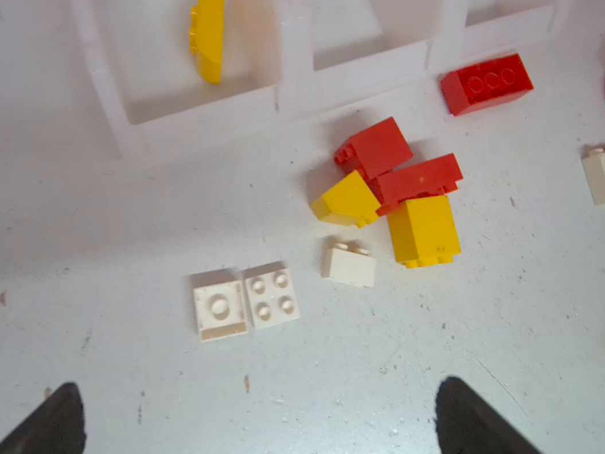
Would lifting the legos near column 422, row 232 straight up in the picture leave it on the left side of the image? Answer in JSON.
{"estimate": "no"}
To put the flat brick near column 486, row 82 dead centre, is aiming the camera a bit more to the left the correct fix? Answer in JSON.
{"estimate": "no"}
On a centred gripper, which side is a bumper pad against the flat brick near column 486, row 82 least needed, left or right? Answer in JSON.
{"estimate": "left"}
